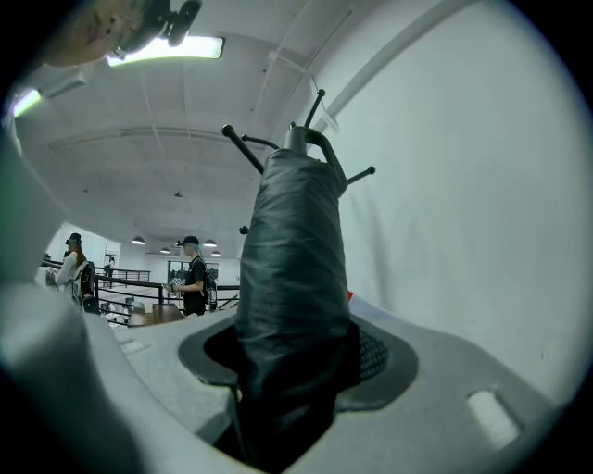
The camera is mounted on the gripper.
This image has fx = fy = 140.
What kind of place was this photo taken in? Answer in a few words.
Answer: A large indoor room
Depth of the surface at (185, 203) from the viewer?
Answer: around 3674 mm
How much distance lies between the surface at (425, 202) and the umbrella located at (292, 269), point to point?
Answer: around 452 mm
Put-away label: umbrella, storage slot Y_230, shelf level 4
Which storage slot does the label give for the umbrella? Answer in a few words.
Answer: Slot Y_230
Is the camera more than 100 mm away from the umbrella located at (292, 269)?
Answer: no
Need to know the nearer one: the surface at (220, 133) or the surface at (258, 139).
Answer: the surface at (258, 139)
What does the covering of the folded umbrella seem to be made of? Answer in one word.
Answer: Fabric
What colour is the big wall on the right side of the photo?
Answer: The wall is a pale greyish white.
